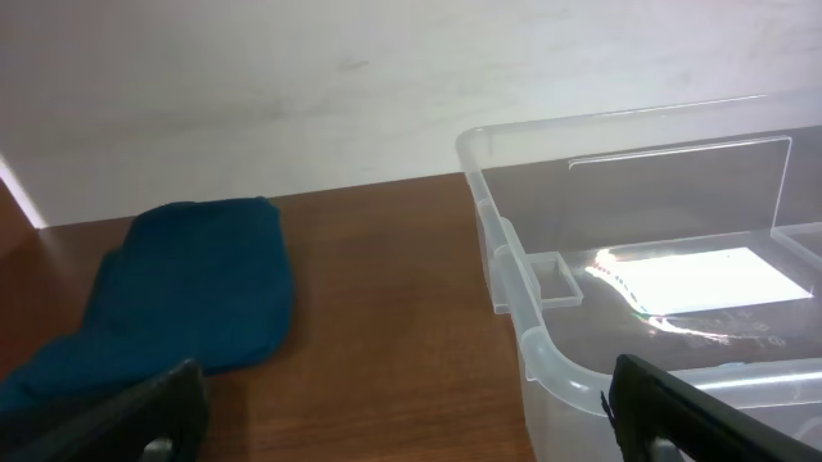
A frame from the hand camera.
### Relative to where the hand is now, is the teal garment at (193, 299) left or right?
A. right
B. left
B.

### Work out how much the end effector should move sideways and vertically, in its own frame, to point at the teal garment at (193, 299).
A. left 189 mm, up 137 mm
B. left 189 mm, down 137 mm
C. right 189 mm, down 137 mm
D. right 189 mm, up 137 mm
B.

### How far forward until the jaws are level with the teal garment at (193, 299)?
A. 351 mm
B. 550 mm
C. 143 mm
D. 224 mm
D.

